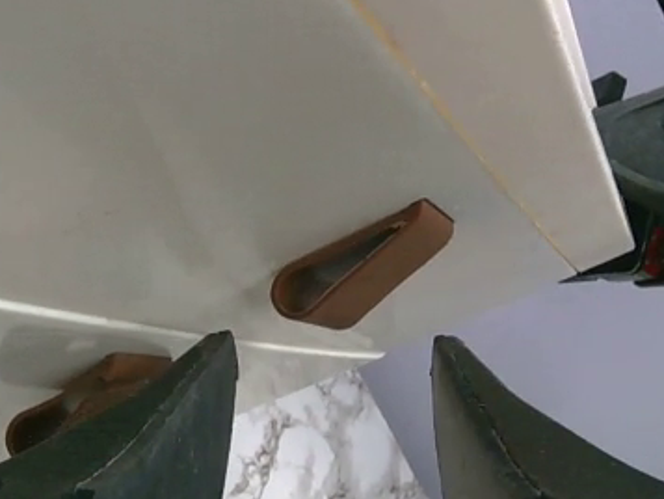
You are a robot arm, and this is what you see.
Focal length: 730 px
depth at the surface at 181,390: 111 mm
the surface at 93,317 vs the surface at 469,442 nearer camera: the surface at 469,442
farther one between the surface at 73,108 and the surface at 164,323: the surface at 164,323
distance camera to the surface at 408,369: 677 mm
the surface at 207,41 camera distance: 83 mm
